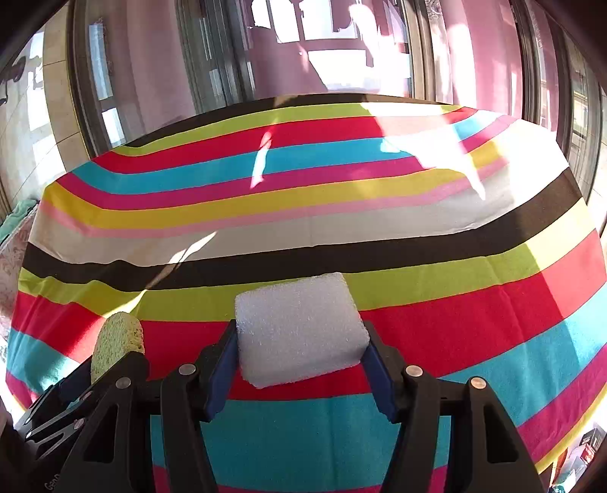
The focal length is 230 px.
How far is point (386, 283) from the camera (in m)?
0.187
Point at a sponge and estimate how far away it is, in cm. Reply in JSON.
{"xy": [118, 338], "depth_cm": 11.2}
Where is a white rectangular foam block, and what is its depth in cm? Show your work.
Location: (302, 329)
Opposite edges: (238, 342), (360, 318)
Apparent size = √((360 − 238)² + (342 − 318)²) = 124 px
True size ≈ 5.8 cm
Distance from the camera = focal length × true size ÷ apparent size = 230 × 5.8 ÷ 124 = 10.8 cm
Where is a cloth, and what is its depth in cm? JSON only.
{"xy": [452, 218], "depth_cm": 22.7}
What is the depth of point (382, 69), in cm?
42.0
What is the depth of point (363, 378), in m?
0.132
